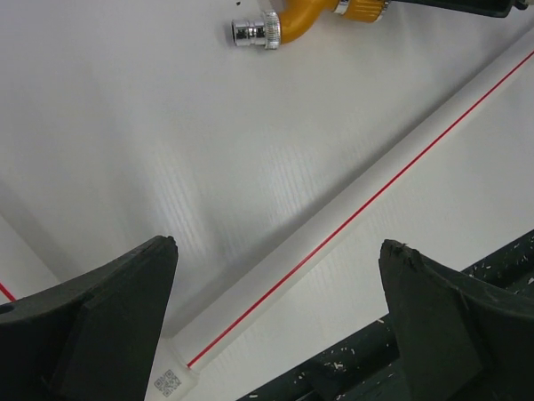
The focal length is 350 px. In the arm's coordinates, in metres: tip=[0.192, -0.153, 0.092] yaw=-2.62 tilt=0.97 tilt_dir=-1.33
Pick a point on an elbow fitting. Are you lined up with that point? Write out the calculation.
Elbow fitting: at (273, 29)
Where the gripper would land if lowered straight down: (231, 237)
Gap right in the image ≈ 0.020 m
Gap up in the image ≈ 0.128 m
Image right, in the arm's axes = (cos(yaw), sin(yaw)) = (cos(-2.62), sin(-2.62)) = (-0.867, -0.498)
Image up, in the arm's axes = (-sin(yaw), cos(yaw)) = (0.498, -0.867)
Move = gap right · image right + gap up · image up = 0.020 · (-0.867, -0.498) + 0.128 · (0.498, -0.867) = (0.046, -0.121) m
Target = tip + move = (0.192, -0.153) + (0.046, -0.121) = (0.238, -0.274) m
Distance to move = √(0.046² + (-0.121)²) = 0.129 m
Lined up (within 0.02 m)? 0.129 ≥ 0.02, so no
